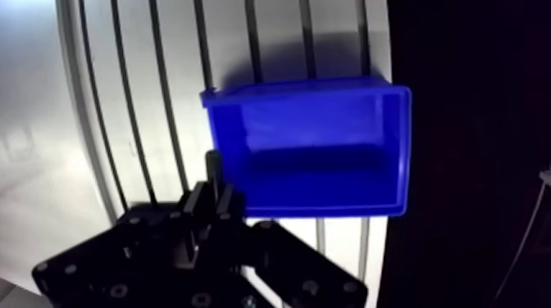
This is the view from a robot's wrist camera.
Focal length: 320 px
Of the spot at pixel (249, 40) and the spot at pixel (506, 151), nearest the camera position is the spot at pixel (249, 40).
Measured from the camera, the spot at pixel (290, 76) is 28.4 cm away.
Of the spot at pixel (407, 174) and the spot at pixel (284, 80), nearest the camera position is the spot at pixel (407, 174).
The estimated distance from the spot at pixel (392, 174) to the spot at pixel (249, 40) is 17.8 cm.
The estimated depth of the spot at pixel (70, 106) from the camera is 32.4 cm.
